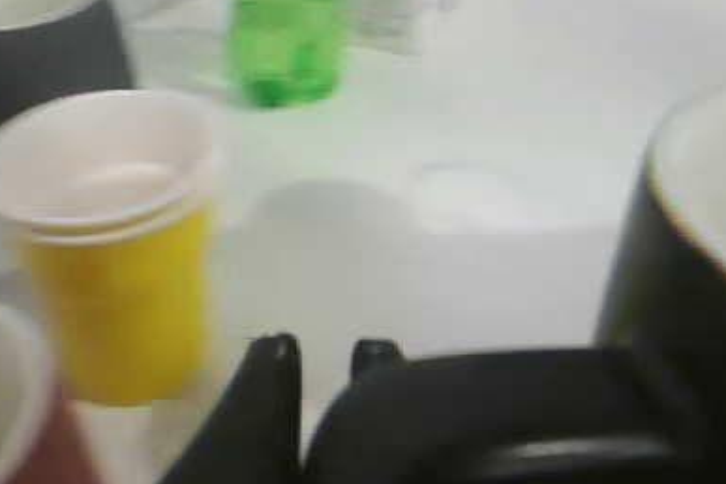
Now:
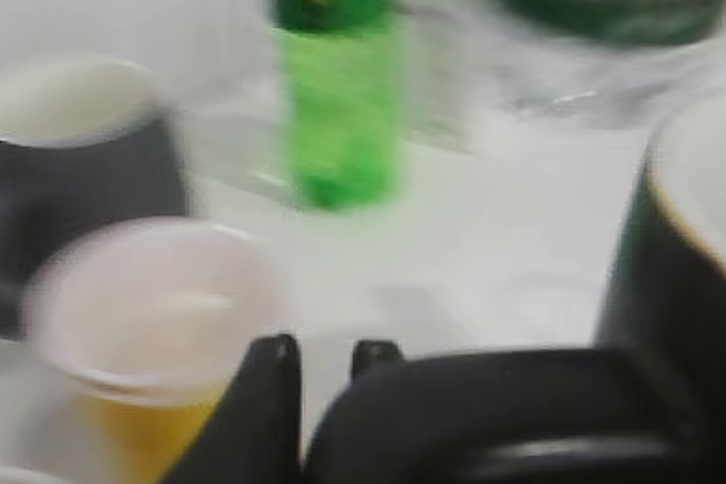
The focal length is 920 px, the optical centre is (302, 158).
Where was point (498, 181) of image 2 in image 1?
[444, 86]
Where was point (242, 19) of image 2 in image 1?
out of view
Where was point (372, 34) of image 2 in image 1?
out of view
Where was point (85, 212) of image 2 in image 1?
[29, 92]
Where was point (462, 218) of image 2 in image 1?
[408, 119]
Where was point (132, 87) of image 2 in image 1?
out of view
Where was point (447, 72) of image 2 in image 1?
out of view
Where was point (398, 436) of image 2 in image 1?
on the gripper
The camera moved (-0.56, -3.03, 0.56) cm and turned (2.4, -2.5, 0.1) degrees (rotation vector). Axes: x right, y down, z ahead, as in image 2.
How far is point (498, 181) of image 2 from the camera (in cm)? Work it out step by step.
Match in image 1: (444, 86)
Lens distortion: small
Without the rotation = (444, 86) rotated by (-2.4, 2.5, -0.1) degrees = (485, 124)
Parallax in y = 124 - 181 = -57 px
Pixels from centre = 124 - 158 = -34 px
Depth = (focal length · move down - pixels from centre · move ahead) / parallax = (920 · (-3.03) - (-34) · 0.56) / (-57) = (-2787.6 - (-19.04)) / (-57) = -2768.56 / (-57) = 48.6 cm
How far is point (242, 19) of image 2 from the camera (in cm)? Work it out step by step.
Match in image 1: out of view, so can't triangulate
Depth ≈ 61.4 cm
